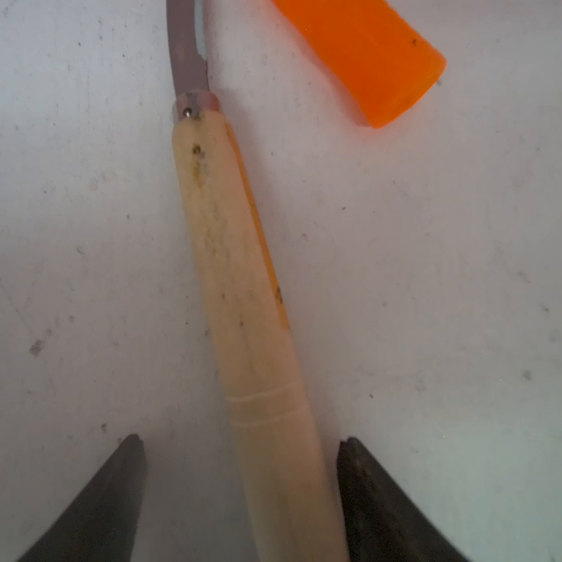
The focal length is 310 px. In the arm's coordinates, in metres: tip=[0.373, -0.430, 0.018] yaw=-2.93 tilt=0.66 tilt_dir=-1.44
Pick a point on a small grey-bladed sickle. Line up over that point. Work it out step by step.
Small grey-bladed sickle: pixel (187, 43)
Where the gripper would land: (237, 448)
Error right in the picture ~ -0.018 m
Error up in the picture ~ 0.133 m
Picture right, in the arm's axes = (cos(yaw), sin(yaw)) = (cos(-2.93), sin(-2.93)) = (-0.978, -0.210)
Picture up, in the arm's axes = (-sin(yaw), cos(yaw)) = (0.210, -0.978)
Move = error right * picture right + error up * picture up = -0.018 * (-0.978, -0.210) + 0.133 * (0.210, -0.978) = (0.046, -0.126) m
Goal = tip + move = (0.373, -0.430) + (0.046, -0.126) = (0.419, -0.556) m
Length of the move = sqrt(0.046**2 + (-0.126)**2) = 0.134 m
Lined up before the move (within 0.02 m)? 0.134 >= 0.02, so no
